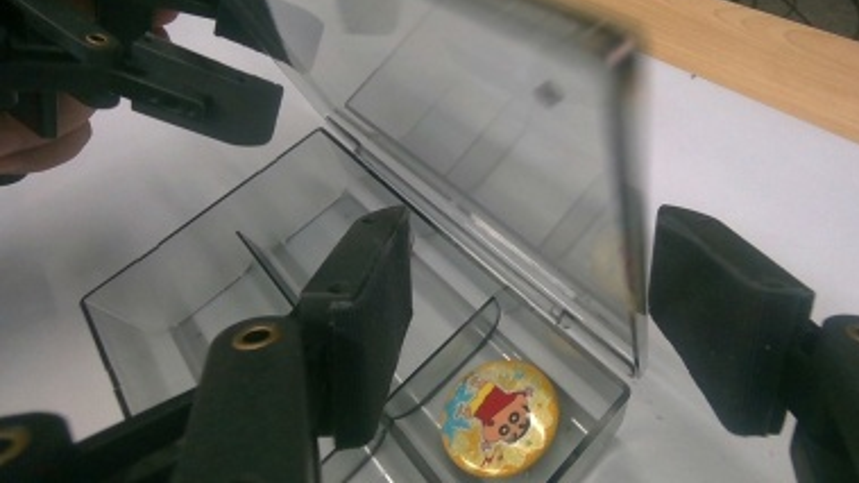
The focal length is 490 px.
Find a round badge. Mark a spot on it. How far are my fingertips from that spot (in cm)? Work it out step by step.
Where the fingertips would meet: pixel (519, 239), depth ≈ 11.2 cm
Round badge: pixel (502, 413), depth ≈ 17.5 cm
Ahead = object depth - fingertip depth = 17.5 - 11.2 = 6.3 cm
Right of the fingertips ≈ -0.1 cm
Down from the fingertips ≈ 6.6 cm
Total distance = √(ahead² + right² + down²) = √(6.3² + (-0.1)² + 6.6²) = 9.1 cm
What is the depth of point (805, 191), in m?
0.221
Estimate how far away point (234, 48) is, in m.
0.383
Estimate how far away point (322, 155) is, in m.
0.242
